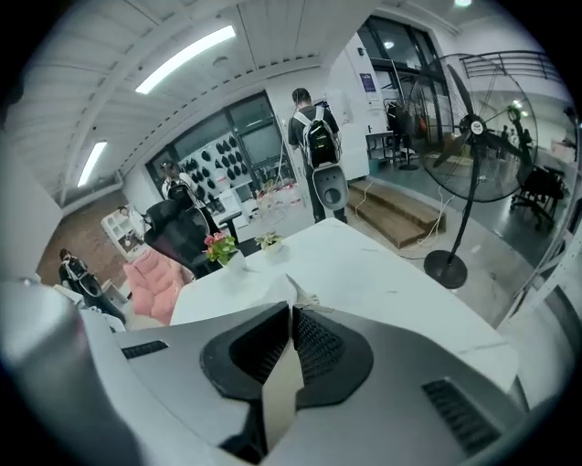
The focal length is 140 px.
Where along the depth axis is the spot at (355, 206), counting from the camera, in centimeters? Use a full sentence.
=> The spot at (355, 206) is at a depth of 191.4 cm.
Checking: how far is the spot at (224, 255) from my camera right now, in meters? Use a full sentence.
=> From where the picture was taken, the spot at (224, 255) is about 0.393 m away.
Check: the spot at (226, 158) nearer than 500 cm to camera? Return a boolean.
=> true
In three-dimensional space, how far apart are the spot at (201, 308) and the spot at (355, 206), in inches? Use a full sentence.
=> Going straight from the spot at (201, 308) to the spot at (355, 206) covers 82.3 in.
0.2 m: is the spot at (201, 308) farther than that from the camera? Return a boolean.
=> true
